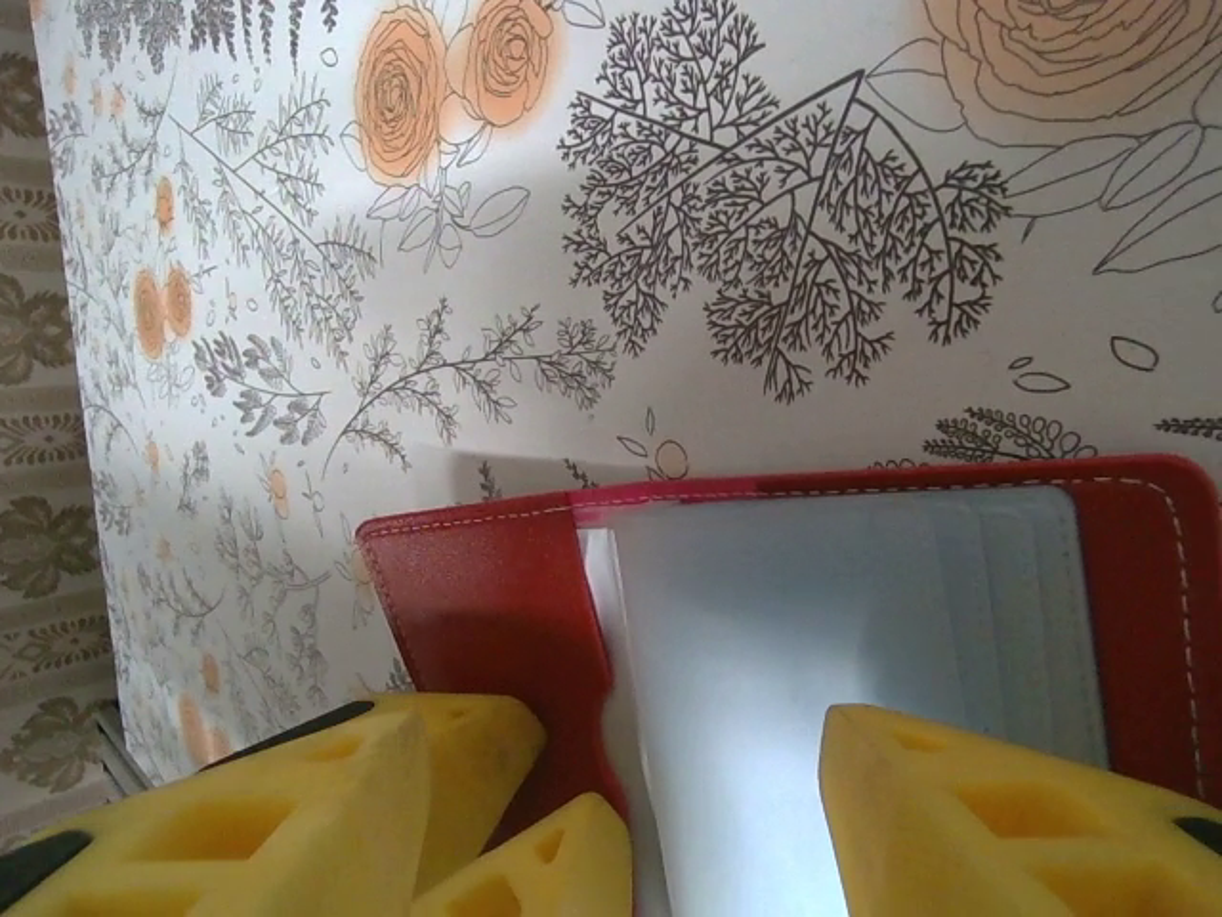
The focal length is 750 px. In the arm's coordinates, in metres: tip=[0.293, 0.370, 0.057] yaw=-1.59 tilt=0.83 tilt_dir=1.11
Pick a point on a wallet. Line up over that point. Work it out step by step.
Wallet: pixel (497, 593)
Spot straight below the gripper: (751, 676)
Gap right in the picture ~ -0.066 m
Gap up in the picture ~ 0.000 m
Picture right, in the arm's axes = (cos(yaw), sin(yaw)) = (cos(-1.59), sin(-1.59)) = (-0.019, -1.000)
Picture up, in the arm's axes = (-sin(yaw), cos(yaw)) = (1.000, -0.019)
Move = gap right * picture right + gap up * picture up = -0.066 * (-0.019, -1.000) + 0.000 * (1.000, -0.019) = (0.001, 0.066) m
Target = tip + move = (0.293, 0.370) + (0.001, 0.066) = (0.294, 0.436) m
Length of the move = sqrt(0.001**2 + 0.066**2) = 0.066 m
Already lined up (within 0.02 m)? 0.066 >= 0.02, so no
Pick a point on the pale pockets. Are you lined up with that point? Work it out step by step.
Pale pockets: pixel (841, 612)
Spot straight below the gripper: (751, 676)
Gap right in the picture ~ 0.014 m
Gap up in the picture ~ 0.013 m
Picture right, in the arm's axes = (cos(yaw), sin(yaw)) = (cos(-1.59), sin(-1.59)) = (-0.019, -1.000)
Picture up, in the arm's axes = (-sin(yaw), cos(yaw)) = (1.000, -0.019)
Move = gap right * picture right + gap up * picture up = 0.014 * (-0.019, -1.000) + 0.013 * (1.000, -0.019) = (0.013, -0.014) m
Target = tip + move = (0.293, 0.370) + (0.013, -0.014) = (0.306, 0.356) m
Length of the move = sqrt(0.013**2 + (-0.014)**2) = 0.019 m
Lined up (within 0.02 m)? 0.019 < 0.02, so yes
